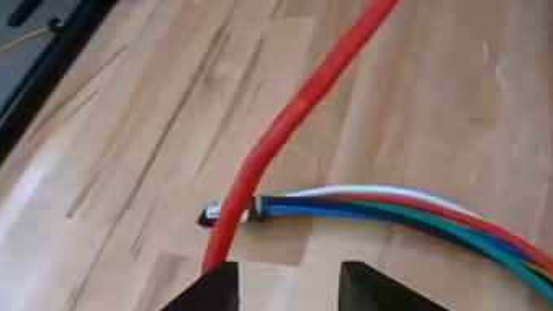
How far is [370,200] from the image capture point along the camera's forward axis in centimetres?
28.7

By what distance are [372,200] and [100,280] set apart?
6.59 inches

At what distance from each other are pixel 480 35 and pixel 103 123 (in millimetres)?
279

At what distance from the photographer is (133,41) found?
485 millimetres

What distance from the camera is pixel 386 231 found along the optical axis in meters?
0.282

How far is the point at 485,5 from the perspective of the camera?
1.254 feet

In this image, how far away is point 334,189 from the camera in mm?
297

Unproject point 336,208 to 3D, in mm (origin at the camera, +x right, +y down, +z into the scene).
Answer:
(31, 29, 288)

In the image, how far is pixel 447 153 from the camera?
1.009 ft

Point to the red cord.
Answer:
(354, 35)

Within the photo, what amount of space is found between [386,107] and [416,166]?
0.173 feet

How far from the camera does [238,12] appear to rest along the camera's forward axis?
46.8 cm

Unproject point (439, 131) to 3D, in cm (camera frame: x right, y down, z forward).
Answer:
(9.3, -1.3, 31.9)

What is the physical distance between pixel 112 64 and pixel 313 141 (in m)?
0.225

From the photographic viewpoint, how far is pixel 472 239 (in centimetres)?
25.4

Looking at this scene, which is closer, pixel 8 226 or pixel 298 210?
pixel 298 210

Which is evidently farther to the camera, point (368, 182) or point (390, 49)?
point (390, 49)

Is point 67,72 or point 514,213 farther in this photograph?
point 67,72
